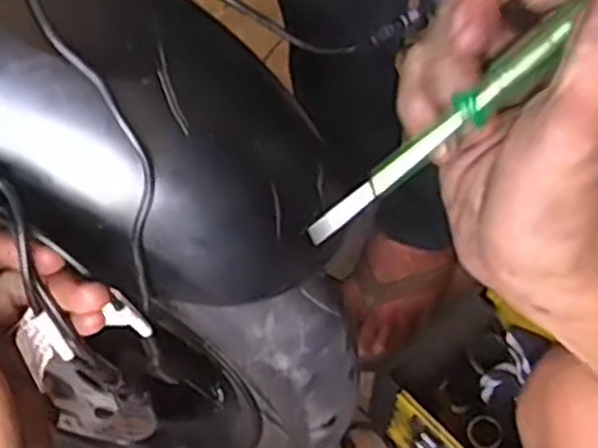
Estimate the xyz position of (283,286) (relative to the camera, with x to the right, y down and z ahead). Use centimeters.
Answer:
(-0.9, 3.3, 41.3)

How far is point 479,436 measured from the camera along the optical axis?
74.2 cm

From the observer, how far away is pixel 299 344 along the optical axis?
1.594 feet

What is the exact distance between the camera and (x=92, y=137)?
0.367 m

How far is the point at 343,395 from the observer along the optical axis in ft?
1.787

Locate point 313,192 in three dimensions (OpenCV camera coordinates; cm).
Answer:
(0.6, -1.5, 40.2)

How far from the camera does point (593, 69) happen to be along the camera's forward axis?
247 mm

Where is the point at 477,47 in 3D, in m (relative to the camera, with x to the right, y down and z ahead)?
(0.062, -0.061, 0.282)

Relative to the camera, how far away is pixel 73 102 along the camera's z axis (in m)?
0.365

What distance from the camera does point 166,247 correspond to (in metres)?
0.383

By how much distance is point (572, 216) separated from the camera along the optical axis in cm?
26.4

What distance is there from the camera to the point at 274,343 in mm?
475

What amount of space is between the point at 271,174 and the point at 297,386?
0.548 feet
